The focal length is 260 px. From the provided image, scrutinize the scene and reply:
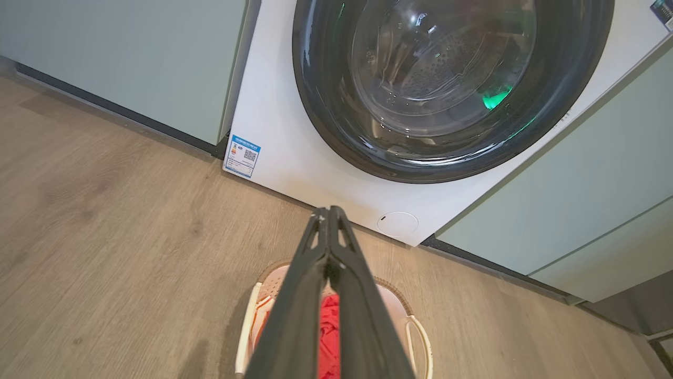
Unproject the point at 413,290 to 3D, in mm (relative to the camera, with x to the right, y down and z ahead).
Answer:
(218, 304, 719)

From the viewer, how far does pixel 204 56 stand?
48.3cm

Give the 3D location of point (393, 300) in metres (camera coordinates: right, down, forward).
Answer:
(0.112, 0.227, 0.493)

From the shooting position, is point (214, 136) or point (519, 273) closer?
point (214, 136)

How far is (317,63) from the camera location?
442mm

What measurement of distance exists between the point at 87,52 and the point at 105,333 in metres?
0.536

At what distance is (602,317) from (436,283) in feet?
3.324

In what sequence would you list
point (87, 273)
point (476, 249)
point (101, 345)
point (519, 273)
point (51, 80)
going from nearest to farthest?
point (101, 345) < point (87, 273) < point (51, 80) < point (476, 249) < point (519, 273)

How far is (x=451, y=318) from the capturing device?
716mm

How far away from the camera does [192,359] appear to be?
404 millimetres

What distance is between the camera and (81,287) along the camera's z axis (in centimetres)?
39.4

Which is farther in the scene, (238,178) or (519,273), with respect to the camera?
(519,273)

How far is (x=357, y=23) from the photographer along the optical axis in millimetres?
416

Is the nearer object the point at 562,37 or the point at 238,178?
the point at 562,37

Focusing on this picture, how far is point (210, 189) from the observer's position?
2.109 feet

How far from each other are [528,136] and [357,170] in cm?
34.3

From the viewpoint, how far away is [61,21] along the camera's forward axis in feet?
1.508

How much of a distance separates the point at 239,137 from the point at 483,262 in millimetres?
856

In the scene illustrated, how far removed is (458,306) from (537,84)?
632 mm

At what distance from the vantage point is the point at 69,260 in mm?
414

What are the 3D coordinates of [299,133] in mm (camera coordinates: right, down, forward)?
(-78, -106, 561)

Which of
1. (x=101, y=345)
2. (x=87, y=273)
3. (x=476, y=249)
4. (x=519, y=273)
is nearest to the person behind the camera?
(x=101, y=345)

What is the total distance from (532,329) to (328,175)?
2.896 feet
